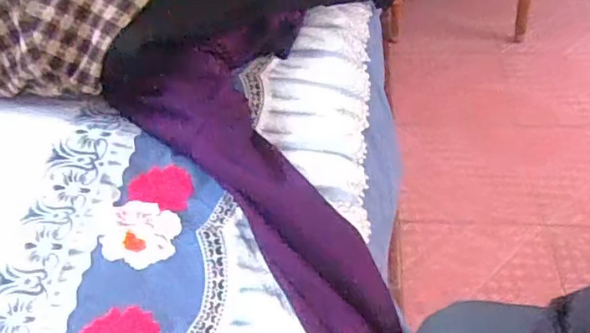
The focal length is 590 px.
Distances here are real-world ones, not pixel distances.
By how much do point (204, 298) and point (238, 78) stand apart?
321mm

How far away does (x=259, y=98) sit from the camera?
0.779m

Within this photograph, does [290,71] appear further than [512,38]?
No

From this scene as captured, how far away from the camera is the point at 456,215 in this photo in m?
1.240

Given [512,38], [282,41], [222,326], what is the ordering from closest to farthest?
[222,326]
[282,41]
[512,38]

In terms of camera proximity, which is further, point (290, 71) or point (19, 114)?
point (290, 71)

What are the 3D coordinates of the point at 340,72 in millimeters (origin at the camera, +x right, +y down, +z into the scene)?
(66, -136, 843)

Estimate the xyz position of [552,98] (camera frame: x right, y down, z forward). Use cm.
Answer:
(66.3, -17.4, 147.8)

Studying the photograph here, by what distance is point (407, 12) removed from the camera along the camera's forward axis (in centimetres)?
164.0

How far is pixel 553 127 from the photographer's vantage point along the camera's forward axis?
1.416 metres

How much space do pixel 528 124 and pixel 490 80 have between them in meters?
0.168

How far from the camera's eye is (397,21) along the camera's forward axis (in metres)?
1.640

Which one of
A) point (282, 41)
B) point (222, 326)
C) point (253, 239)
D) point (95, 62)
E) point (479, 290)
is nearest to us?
point (222, 326)

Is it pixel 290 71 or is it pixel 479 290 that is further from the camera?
pixel 479 290

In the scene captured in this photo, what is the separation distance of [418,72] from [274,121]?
0.899 meters

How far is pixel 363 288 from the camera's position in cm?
58.7

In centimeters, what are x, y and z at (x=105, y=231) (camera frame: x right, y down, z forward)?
(-19.8, 6.8, 63.1)

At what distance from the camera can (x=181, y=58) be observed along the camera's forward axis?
29.72 inches

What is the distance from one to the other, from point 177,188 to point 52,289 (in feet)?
0.550

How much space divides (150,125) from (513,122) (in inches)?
39.60

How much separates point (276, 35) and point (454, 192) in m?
0.630

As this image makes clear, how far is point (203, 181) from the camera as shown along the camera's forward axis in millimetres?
684

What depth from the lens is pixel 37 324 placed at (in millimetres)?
559
